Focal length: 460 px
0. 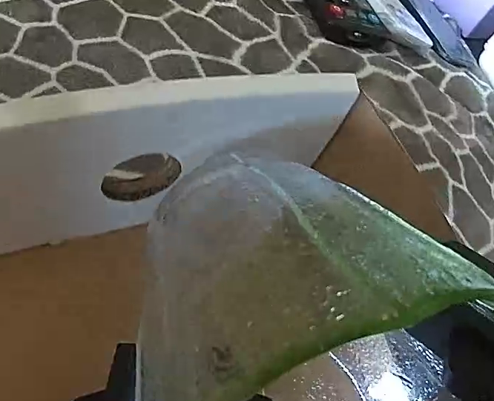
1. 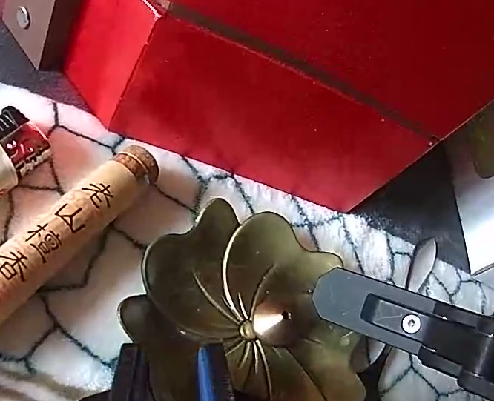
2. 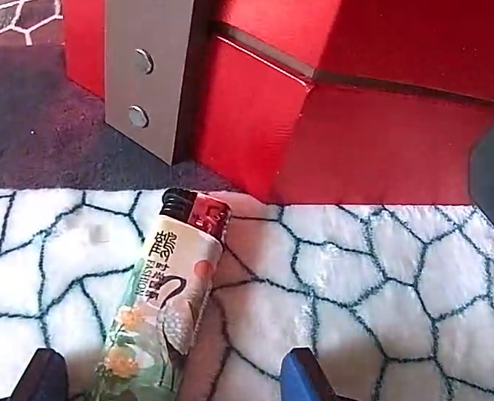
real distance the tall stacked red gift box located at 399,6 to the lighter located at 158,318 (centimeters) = 11
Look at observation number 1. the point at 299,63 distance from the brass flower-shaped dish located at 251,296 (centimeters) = 8
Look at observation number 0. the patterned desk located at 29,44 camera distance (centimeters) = 19
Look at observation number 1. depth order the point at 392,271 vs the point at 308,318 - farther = point at 392,271
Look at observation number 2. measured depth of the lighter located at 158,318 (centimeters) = 12
